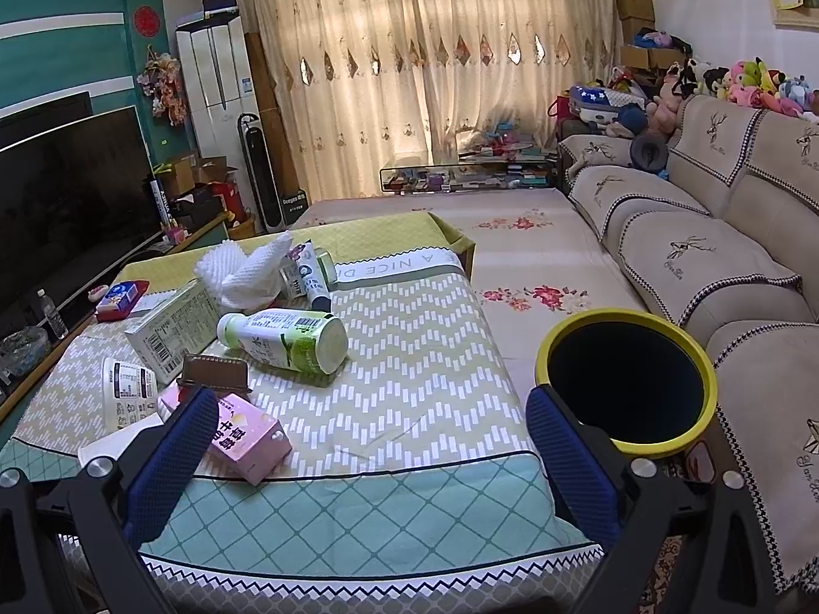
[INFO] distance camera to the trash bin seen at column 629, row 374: 42.1 cm
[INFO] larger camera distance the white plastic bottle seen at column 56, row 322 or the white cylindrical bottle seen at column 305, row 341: the white plastic bottle
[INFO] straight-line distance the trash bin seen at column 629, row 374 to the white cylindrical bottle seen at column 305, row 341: 43.7 cm
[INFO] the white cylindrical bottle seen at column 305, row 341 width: 5.8 cm
